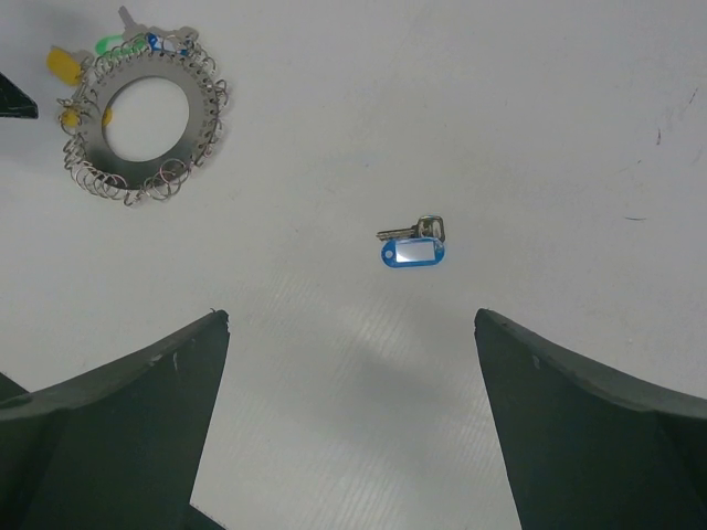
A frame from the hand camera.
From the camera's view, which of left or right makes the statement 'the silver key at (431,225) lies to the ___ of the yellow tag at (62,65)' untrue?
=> left
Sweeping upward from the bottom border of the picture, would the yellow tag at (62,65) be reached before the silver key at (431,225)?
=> no
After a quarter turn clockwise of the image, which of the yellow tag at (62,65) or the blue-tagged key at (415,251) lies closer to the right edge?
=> the yellow tag
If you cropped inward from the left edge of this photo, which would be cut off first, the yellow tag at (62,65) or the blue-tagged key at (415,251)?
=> the yellow tag
